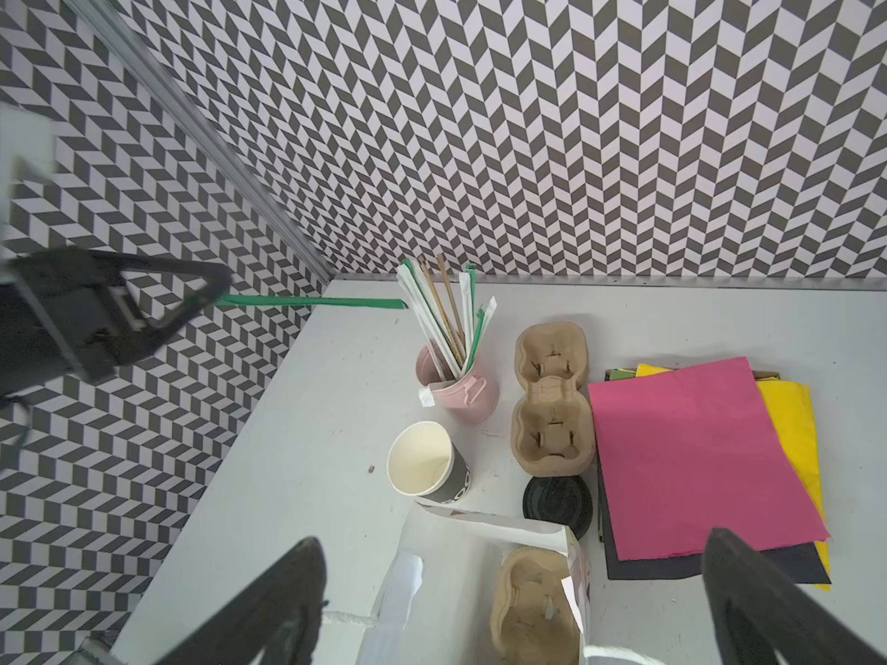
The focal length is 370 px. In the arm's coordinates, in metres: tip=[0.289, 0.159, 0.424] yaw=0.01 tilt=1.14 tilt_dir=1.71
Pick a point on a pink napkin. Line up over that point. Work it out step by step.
Pink napkin: at (694, 463)
Spot straight below the gripper: (597, 630)
Error right in the image ≈ 0.134 m
Error up in the image ≈ 0.142 m
Image right, in the arm's axes = (cos(yaw), sin(yaw)) = (cos(0.01), sin(0.01)) = (1.000, 0.010)
Image up, in the arm's axes = (-sin(yaw), cos(yaw)) = (-0.010, 1.000)
Move = error right · image right + error up · image up = 0.134 · (1.000, 0.010) + 0.142 · (-0.010, 1.000) = (0.133, 0.143) m
Goal = tip + move = (0.289, 0.159) + (0.133, 0.143) = (0.422, 0.302) m
Distance to move = √(0.133² + 0.143²) = 0.195 m
Lined up before moving (within 0.02 m)? 0.195 ≥ 0.02, so no
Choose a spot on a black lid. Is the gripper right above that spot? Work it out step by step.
Black lid: at (557, 500)
Spot straight below the gripper: (597, 630)
Error right in the image ≈ -0.025 m
Error up in the image ≈ 0.123 m
Image right, in the arm's axes = (cos(yaw), sin(yaw)) = (cos(0.01), sin(0.01)) = (1.000, 0.010)
Image up, in the arm's axes = (-sin(yaw), cos(yaw)) = (-0.010, 1.000)
Move = error right · image right + error up · image up = -0.025 · (1.000, 0.010) + 0.123 · (-0.010, 1.000) = (-0.026, 0.123) m
Goal = tip + move = (0.289, 0.159) + (-0.026, 0.123) = (0.263, 0.282) m
Distance to move = √((-0.026)² + 0.123²) = 0.126 m
Lined up (within 0.02 m)? 0.126 ≥ 0.02, so no
